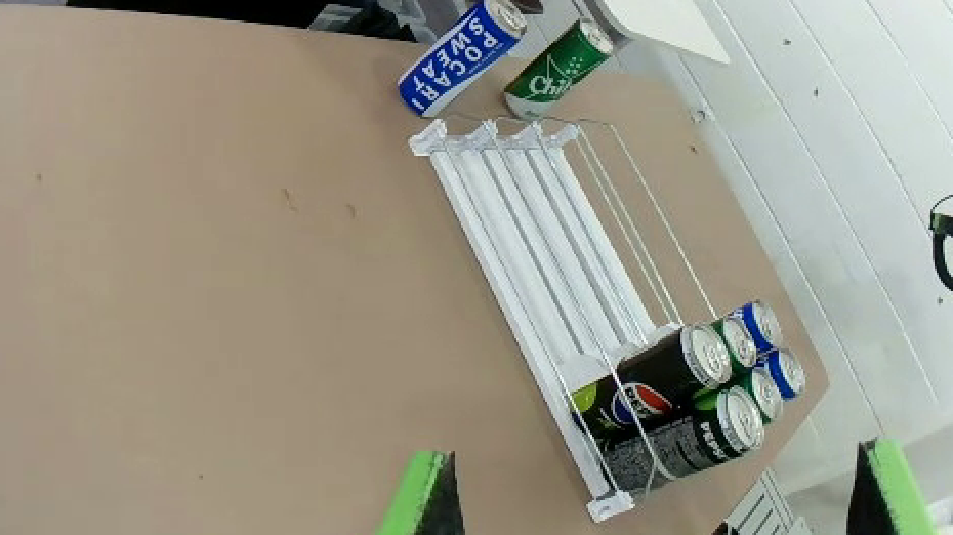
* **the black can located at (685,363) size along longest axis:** 5 inches.
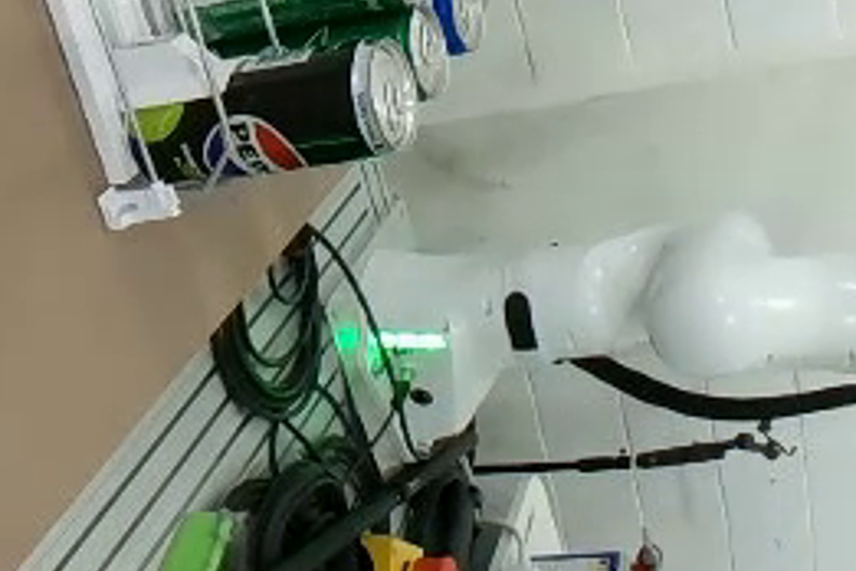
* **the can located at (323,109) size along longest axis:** 5 inches.
